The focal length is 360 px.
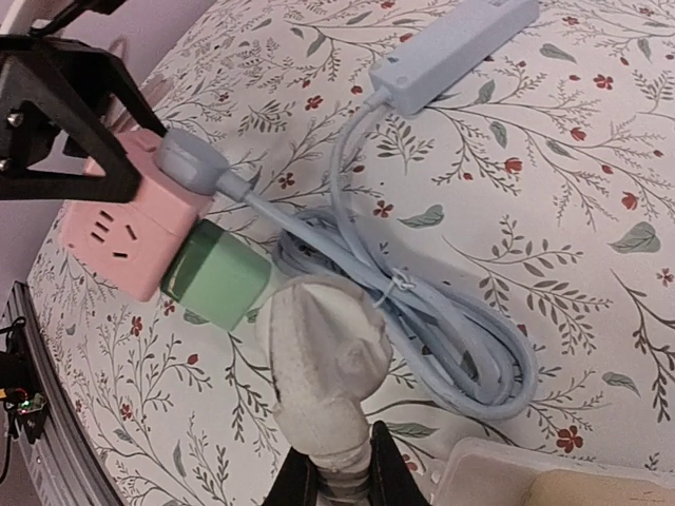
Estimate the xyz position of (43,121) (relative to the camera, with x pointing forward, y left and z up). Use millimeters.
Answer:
(139, 158, 69)

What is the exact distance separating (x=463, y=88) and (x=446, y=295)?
0.161 m

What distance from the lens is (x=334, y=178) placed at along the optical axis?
218 mm

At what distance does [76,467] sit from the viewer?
0.253 metres

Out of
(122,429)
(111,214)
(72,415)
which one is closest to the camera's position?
(111,214)

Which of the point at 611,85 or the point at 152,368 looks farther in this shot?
the point at 152,368

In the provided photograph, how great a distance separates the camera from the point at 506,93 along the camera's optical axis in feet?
0.724

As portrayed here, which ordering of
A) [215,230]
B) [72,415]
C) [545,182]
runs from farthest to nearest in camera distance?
1. [72,415]
2. [545,182]
3. [215,230]

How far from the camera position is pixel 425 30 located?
231 millimetres

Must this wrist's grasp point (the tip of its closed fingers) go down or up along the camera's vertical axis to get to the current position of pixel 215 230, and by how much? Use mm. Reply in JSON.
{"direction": "up", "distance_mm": 63}

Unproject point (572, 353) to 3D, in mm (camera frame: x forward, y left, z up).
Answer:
(152, -119, -52)

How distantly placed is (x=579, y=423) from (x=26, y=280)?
701mm

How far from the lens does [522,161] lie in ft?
0.653

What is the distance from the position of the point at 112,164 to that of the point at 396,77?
7.33 inches

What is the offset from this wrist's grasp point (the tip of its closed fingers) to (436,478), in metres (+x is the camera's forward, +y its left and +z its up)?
(0.062, -0.049, -0.064)

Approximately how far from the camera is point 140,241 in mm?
145

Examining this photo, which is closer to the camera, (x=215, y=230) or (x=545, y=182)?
(x=215, y=230)

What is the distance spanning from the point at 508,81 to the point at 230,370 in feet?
0.932

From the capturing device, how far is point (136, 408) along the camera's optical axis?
24.6 centimetres

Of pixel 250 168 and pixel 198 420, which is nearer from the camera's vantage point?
pixel 198 420

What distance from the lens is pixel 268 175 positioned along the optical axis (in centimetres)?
27.8

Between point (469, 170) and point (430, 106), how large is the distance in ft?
0.208

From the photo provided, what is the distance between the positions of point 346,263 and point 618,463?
0.179 m

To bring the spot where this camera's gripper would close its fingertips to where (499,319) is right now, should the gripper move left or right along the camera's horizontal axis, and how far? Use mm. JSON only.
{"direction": "right", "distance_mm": 74}

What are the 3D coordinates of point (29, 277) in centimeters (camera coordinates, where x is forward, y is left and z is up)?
(43.7, 50.8, -4.3)

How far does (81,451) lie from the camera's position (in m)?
0.257

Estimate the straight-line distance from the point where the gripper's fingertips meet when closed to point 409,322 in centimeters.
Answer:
8.9
